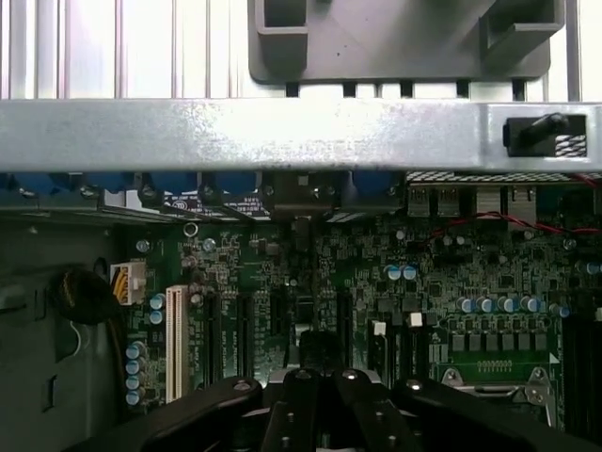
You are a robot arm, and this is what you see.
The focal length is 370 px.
Tell me the distance between the camera and the spot at pixel column 159, row 19.

about 25.5cm

In this photo, does the spot at pixel column 454, row 266 lie less than 11cm from the point the shot was taken from? Answer yes or no.

no

From where this photo was taken, how far away is the spot at pixel column 77, row 179?

about 12.1cm

What is the true 3D distance from the spot at pixel column 77, row 179 to the spot at pixel column 71, row 265?

about 8.5cm

Need the farther of the spot at pixel column 86, row 67 and the spot at pixel column 71, row 265 from the camera.

the spot at pixel column 86, row 67

Can you measure the spot at pixel column 144, row 240 to the spot at pixel column 86, row 67?

about 13.1cm

distance from camera to the spot at pixel column 144, row 240?

about 23.1cm

Calculate the distance from the spot at pixel column 454, row 266 to the spot at pixel column 159, row 19.

about 26.0cm

